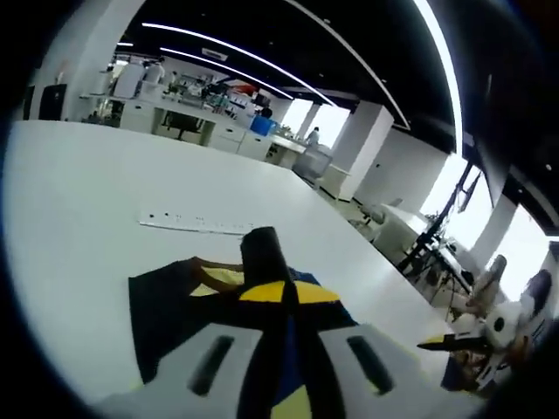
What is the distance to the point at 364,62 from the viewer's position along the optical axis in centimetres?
208.5

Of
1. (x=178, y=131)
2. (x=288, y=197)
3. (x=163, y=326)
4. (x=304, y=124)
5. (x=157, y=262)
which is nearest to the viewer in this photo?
(x=163, y=326)

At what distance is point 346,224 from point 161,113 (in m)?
2.612

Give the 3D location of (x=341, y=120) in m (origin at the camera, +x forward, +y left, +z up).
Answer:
(5.048, -1.649, 2.664)

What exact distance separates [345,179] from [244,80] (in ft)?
16.589

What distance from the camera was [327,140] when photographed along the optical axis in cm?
532.3

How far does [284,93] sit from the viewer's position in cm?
558.6

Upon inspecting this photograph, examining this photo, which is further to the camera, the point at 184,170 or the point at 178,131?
the point at 178,131

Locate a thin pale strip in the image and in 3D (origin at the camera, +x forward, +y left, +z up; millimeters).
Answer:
(194, 223), at (332, 184, -34)

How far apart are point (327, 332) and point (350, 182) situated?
174.05 inches

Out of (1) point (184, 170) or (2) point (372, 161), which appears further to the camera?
(2) point (372, 161)

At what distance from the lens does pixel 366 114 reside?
369.2 cm

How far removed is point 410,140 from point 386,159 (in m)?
0.897

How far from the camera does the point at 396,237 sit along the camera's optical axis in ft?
6.351

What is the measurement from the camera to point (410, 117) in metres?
3.307

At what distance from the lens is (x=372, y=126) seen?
3.577m

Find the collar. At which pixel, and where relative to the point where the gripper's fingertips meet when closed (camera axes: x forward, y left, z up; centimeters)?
(214,272), offset (12.9, 10.9, -5.0)

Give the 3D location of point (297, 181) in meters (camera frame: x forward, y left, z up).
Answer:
(0.956, -0.053, 0.134)

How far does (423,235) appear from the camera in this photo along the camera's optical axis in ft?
2.205
